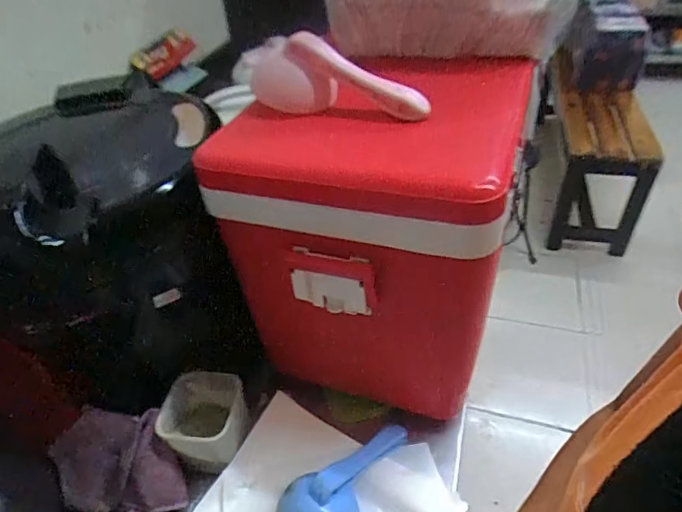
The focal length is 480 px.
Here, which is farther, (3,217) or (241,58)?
(241,58)

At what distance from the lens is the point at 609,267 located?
183.4 centimetres

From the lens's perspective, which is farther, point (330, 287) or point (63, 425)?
point (63, 425)

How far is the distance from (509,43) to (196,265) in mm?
518

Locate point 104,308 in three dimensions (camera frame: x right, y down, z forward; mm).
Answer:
(-293, 64, 579)

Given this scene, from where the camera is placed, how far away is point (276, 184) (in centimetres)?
44.1

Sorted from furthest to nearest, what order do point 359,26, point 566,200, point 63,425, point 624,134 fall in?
point 624,134 → point 566,200 → point 63,425 → point 359,26

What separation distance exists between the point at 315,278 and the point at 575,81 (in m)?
1.781

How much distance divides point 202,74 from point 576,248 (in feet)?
5.034

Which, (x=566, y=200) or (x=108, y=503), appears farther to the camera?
(x=566, y=200)

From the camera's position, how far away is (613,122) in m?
2.193

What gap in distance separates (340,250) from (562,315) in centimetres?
169.5

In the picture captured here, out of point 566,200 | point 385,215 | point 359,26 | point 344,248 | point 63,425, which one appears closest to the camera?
point 385,215

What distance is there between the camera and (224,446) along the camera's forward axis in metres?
0.584

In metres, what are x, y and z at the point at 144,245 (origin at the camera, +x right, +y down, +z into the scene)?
(-0.232, -0.013, 0.551)

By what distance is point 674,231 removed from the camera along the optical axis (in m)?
1.902

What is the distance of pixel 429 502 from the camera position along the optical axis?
0.563 meters

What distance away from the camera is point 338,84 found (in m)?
0.508

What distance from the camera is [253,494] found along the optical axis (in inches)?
22.87

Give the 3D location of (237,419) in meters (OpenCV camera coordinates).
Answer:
(-0.133, 0.207, 0.602)

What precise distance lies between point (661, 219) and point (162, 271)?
2.005 meters

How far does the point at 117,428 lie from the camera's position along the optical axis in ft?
2.003

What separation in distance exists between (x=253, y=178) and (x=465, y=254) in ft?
0.678
